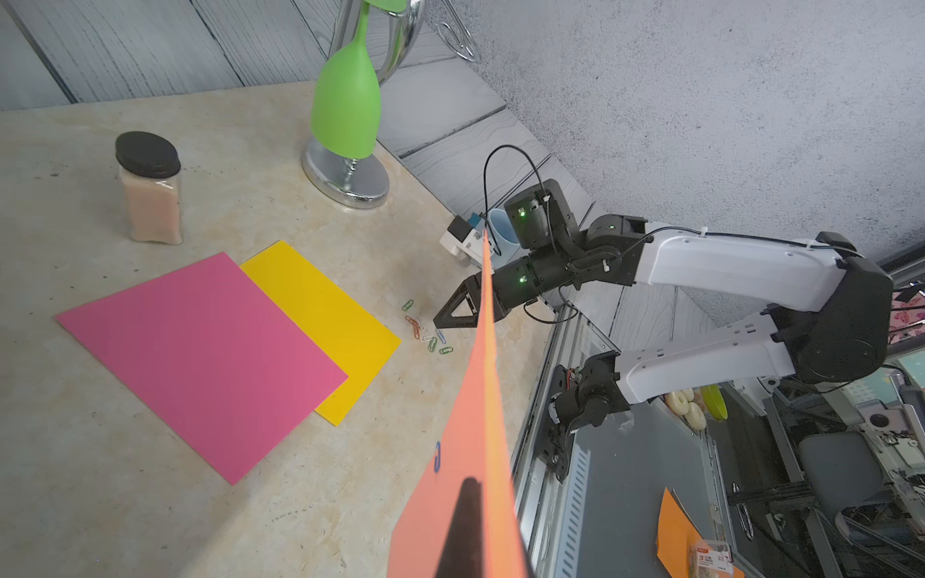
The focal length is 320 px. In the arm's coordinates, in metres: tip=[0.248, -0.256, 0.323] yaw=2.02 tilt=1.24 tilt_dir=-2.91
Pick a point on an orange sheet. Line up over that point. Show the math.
Orange sheet: pixel (502, 552)
Where the gripper would land: (290, 564)
Gap right in the picture ≈ -0.014 m (measured in the arm's xy plane; from this camera angle, the point appears right of the landing spot)
Gap up in the picture ≈ -0.017 m (measured in the arm's xy plane; from this camera angle, the point appears above the landing spot)
Picture right, in the arm's axes = (cos(yaw), sin(yaw)) = (cos(2.02), sin(2.02)) = (-0.434, 0.901)
Picture up, in the arm's axes = (-sin(yaw), cos(yaw)) = (-0.901, -0.434)
Move = gap right × picture right + gap up × picture up = -0.014 × (-0.434, 0.901) + (-0.017) × (-0.901, -0.434) = (0.021, -0.005) m
Goal = tip + move = (0.248, -0.256) + (0.021, -0.005) = (0.269, -0.261) m
Length of the move = √(0.021² + (-0.005)²) = 0.022 m
Already lined up (within 0.02 m)? 0.022 ≥ 0.02, so no
